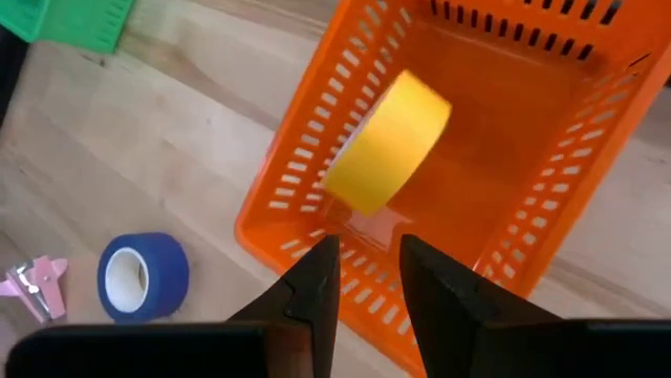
**What's the extra depth of the orange basket located at (545, 138) beyond the yellow tape located at (388, 142)? Give it in mm. Roughly is fine.**
35mm.

**Please compare point (488, 153) and point (163, 98) and say which is nearer to the camera.**
Point (488, 153).

**Can you tell if point (40, 215) is more than 200mm away from the camera?**
Yep.

**Identify the one closer to the camera: point (432, 121) or point (481, 82).**
Point (432, 121).

**From the viewpoint of this shot, is point (592, 25) under 190mm away?**
Yep.

**please estimate depth for point (546, 81)
Give it in mm. Roughly is fine.**
156mm.

